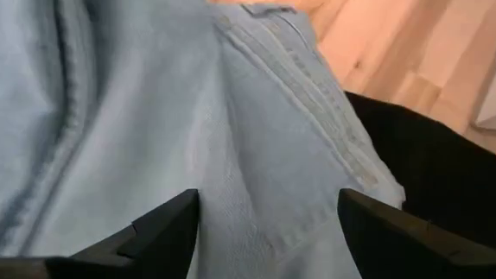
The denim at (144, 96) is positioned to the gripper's left.
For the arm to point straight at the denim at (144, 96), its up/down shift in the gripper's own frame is 3 cm up.
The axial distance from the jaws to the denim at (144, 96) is 5 cm.
